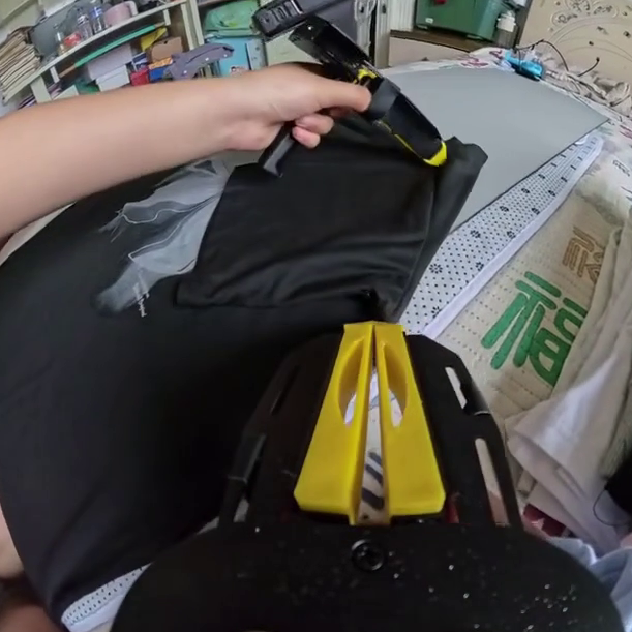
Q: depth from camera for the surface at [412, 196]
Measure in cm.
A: 25.5 centimeters
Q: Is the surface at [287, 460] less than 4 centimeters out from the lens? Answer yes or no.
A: no
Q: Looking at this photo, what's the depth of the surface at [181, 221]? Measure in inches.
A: 11.2 inches
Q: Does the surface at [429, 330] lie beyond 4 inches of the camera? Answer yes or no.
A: yes
